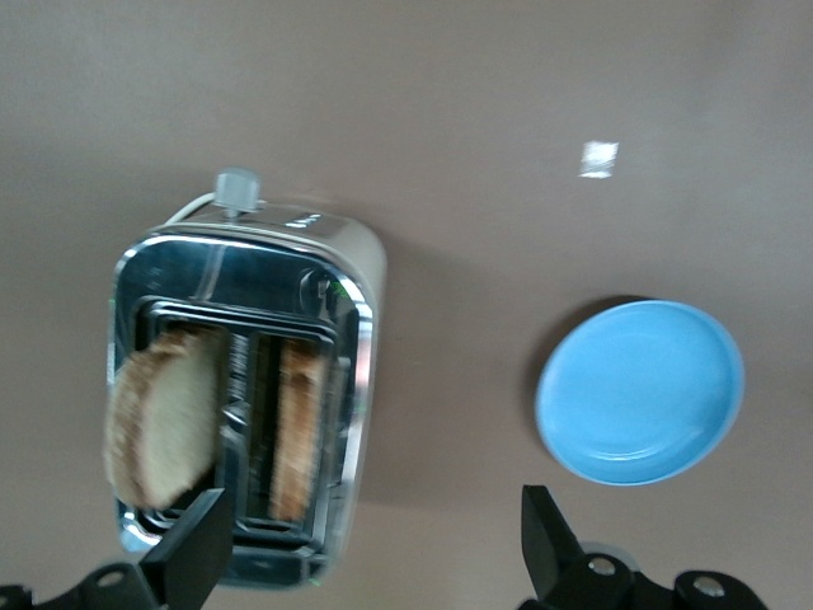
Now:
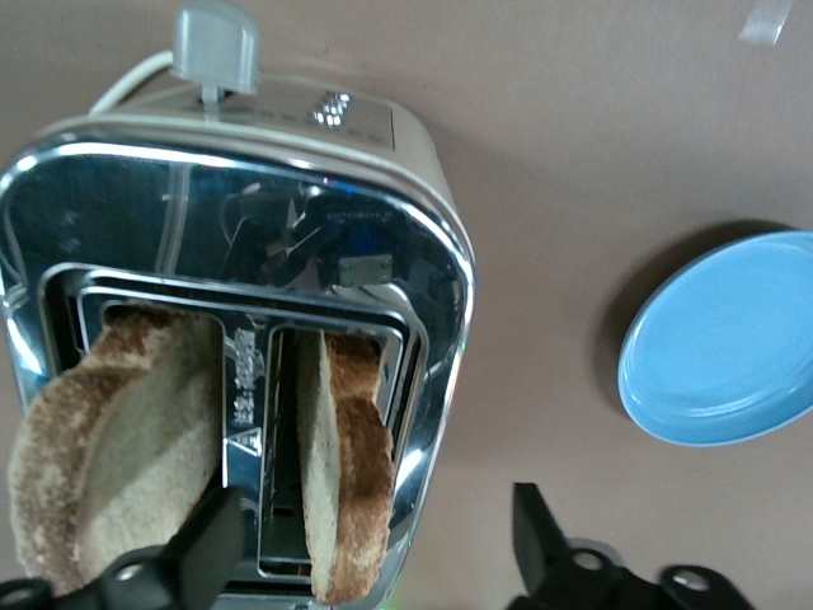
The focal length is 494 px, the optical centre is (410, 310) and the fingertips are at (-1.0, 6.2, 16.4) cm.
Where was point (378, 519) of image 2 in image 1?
[307, 437]
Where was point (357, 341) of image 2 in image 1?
[306, 345]
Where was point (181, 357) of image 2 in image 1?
[203, 356]
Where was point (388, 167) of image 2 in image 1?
[321, 246]
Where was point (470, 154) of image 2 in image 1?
[412, 252]
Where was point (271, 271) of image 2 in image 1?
[257, 301]
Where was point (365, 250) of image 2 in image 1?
[308, 290]
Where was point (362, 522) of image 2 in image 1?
[298, 438]
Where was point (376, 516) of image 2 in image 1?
[306, 435]
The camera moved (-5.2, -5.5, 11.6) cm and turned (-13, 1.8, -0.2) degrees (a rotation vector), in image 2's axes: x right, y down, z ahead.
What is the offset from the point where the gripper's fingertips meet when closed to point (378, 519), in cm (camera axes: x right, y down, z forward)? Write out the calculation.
Match in image 1: (307, 437)
Lens distortion: small
Without the rotation = (307, 437) rotated by (13, -1.8, 0.2) degrees = (294, 322)
Shift in y = 322 − 519 = -197 px
Pixels from centre = 322 − 310 = 12 px
Depth = (focal length × move down − pixels from centre × move ahead) / shift = (494 × (-5.5) − 12 × 11.6) / (-197) = (-2717 − 139.2) / (-197) = -2856.2 / (-197) = 14.5 cm
Right of the camera = (x − centre x) × depth / focal length = (378 − 410) × 14.5 / 494 = -0.9 cm
Down from the camera = (y − centre y) × depth / focal length = (519 − 310) × 14.5 / 494 = 6.1 cm
From the fingertips = (right, down, depth) − fingertips = (-0.9, 6.1, 14.5) − (-1.0, 6.2, 16.4) = (0.1, -0.1, -1.9) cm
Is that point where the fingertips would close? yes
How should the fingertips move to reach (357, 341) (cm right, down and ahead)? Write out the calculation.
Match in image 1: (306, 345)
Lens distortion: small
Without the rotation = (306, 345) rotated by (13, -1.8, 0.2) degrees = (289, 232)
Shift in y = 232 − 341 = -109 px
Pixels from centre = 232 − 310 = -78 px
Depth = (focal length × move down − pixels from centre × move ahead) / shift = (494 × (-5.5) − (-78) × 11.6) / (-109) = (-2717 − (-904.8)) / (-109) = -1812.2 / (-109) = 16.6 cm
Right of the camera = (x − centre x) × depth / focal length = (357 − 410) × 16.6 / 494 = -1.8 cm
Down from the camera = (y − centre y) × depth / focal length = (341 − 310) × 16.6 / 494 = 1.0 cm
From the fingertips = (right, down, depth) − fingertips = (-1.8, 1.0, 16.6) − (-1.0, 6.2, 16.4) = (-0.8, -5.2, 0.2) cm
Is that point where the fingertips would close? no
